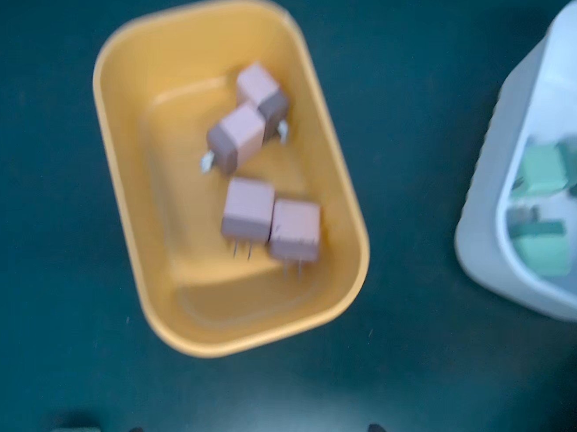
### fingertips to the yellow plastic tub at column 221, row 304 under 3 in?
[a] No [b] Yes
a

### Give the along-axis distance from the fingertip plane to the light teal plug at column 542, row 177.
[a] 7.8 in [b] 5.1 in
a

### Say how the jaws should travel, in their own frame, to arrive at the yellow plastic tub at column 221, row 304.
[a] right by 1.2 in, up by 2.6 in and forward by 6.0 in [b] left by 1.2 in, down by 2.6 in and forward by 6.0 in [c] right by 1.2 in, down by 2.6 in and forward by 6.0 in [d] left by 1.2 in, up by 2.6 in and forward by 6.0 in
b

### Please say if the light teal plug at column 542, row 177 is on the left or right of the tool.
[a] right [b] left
a

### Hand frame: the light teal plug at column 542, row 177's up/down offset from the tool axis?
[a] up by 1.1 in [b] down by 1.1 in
a

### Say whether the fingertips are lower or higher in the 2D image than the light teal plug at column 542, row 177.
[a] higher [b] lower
b

